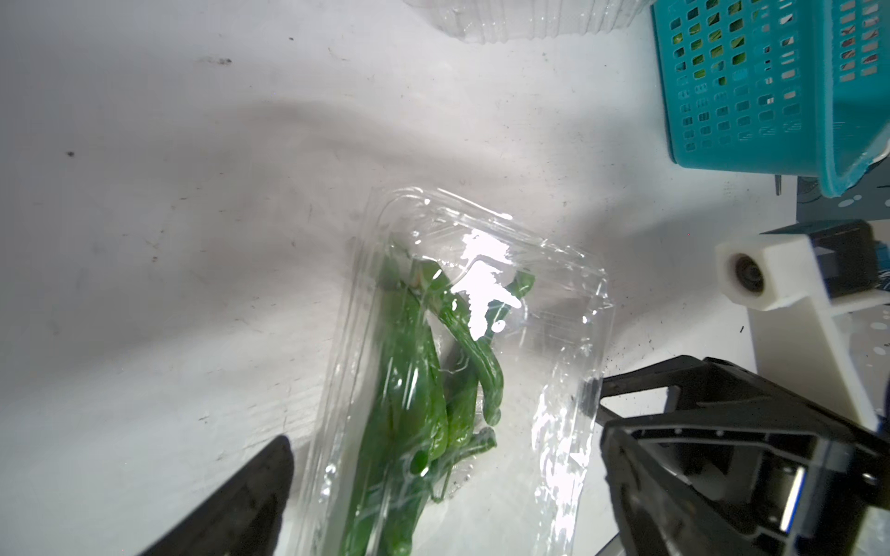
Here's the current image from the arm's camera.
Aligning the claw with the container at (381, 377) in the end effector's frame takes 30 millimeters left and 25 millimeters down.
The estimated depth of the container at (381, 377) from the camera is 154 millimeters.
